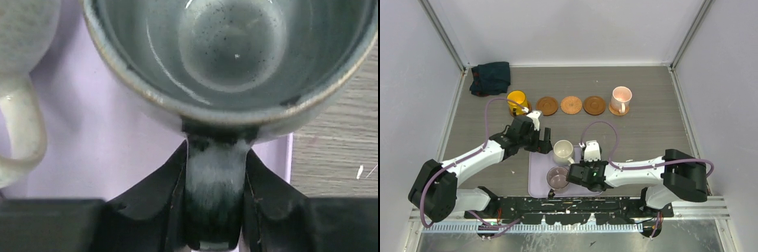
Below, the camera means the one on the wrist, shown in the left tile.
**how far left or right do the fingers have to go to be in line with the grey-green cup at pixel <232, 17>**
Right by 8mm.

**Would moving the gripper 10mm in its pointing direction leave it still before the grey-green cup at pixel <232, 17>?
[a] Yes
[b] No**
[a] Yes

